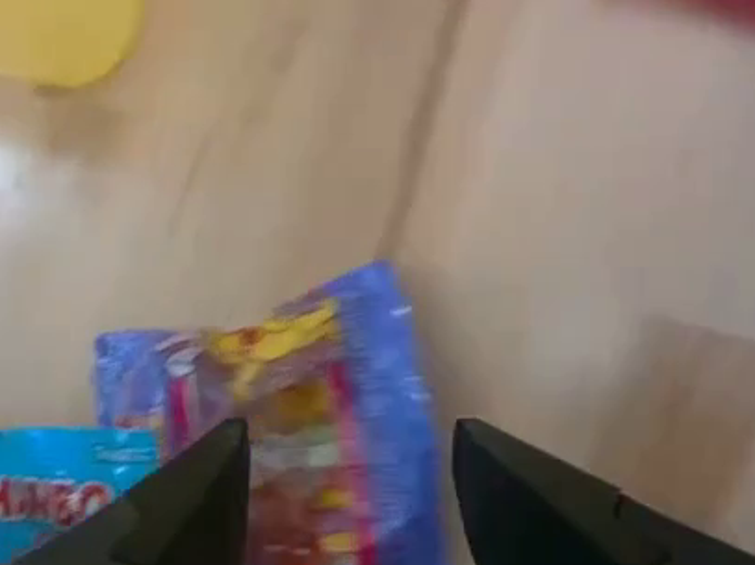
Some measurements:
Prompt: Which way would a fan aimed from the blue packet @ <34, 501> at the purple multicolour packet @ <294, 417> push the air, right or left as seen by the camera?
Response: Right

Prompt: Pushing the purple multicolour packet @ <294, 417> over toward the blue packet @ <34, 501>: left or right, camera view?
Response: Left

